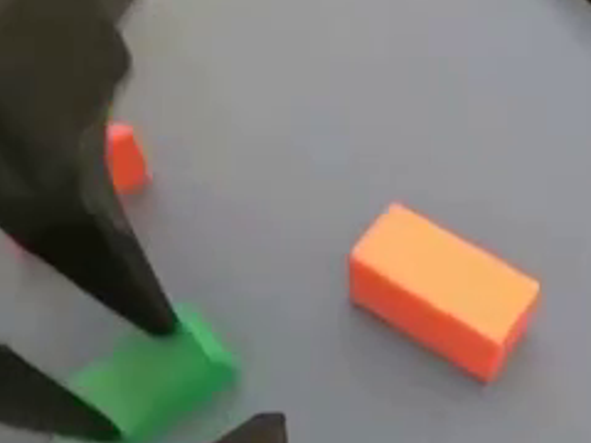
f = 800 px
- How far does the spot at pixel (x=8, y=77) lie from the point of view of this shot (cm)? Format: JSON
- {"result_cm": 16.3}
- How far does the spot at pixel (x=471, y=303) lie from the point of view of this shot (cm)? Format: JSON
- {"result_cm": 25.5}
- How far does the spot at pixel (x=493, y=311) lie from the point of view of this shot (cm)? Format: JSON
- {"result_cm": 25.3}
- How far does the spot at pixel (x=382, y=203) lie from the point of view of this shot (cm)? Format: JSON
- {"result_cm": 31.9}
- How far does the spot at pixel (x=65, y=15) lie from the point of view of this shot (cm)? Format: JSON
- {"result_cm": 17.4}
